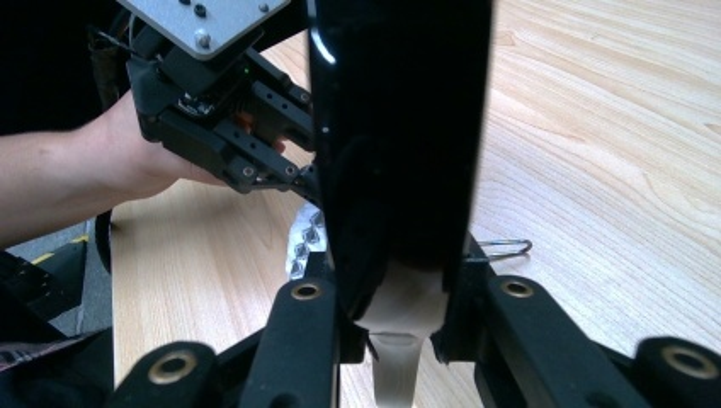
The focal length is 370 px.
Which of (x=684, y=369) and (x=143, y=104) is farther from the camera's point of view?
(x=143, y=104)

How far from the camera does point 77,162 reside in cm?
22.9

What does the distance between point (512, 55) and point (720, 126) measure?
16.8 centimetres

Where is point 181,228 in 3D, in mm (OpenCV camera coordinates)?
(-152, 21, 313)

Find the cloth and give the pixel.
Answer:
[305,243]

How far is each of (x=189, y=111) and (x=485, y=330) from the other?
165 millimetres

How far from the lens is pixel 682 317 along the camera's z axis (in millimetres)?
179

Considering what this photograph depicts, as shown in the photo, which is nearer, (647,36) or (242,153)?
(242,153)

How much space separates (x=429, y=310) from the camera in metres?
0.064

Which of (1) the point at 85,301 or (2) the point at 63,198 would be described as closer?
(2) the point at 63,198

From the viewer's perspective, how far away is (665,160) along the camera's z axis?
235 millimetres

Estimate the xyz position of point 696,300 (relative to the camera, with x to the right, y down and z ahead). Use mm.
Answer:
(166, 47, 182)

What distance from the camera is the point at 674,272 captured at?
0.192 m

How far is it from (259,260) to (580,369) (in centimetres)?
24.1

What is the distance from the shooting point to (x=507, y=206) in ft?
0.801

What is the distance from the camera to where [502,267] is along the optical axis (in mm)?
218

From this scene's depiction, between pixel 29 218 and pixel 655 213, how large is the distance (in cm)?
40.5

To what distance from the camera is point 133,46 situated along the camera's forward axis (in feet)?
0.573
